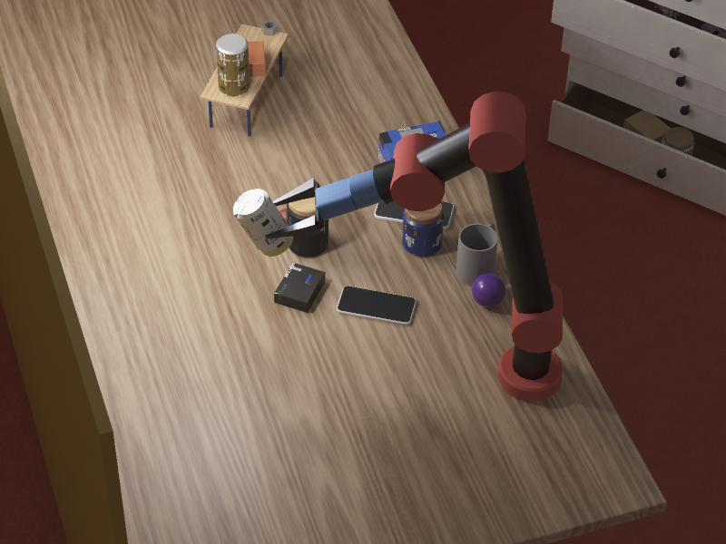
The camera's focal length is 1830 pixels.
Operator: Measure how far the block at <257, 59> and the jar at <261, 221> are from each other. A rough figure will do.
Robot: 0.8 m
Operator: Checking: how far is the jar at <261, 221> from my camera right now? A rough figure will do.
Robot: 3.1 m
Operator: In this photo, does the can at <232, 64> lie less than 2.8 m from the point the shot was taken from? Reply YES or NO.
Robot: NO
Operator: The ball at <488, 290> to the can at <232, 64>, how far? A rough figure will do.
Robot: 0.7 m
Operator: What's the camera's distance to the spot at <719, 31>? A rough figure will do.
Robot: 4.8 m
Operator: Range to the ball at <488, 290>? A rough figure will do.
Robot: 3.5 m
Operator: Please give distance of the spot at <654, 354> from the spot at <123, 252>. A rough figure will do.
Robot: 1.6 m
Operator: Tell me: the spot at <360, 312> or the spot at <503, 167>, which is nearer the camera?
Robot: the spot at <503, 167>
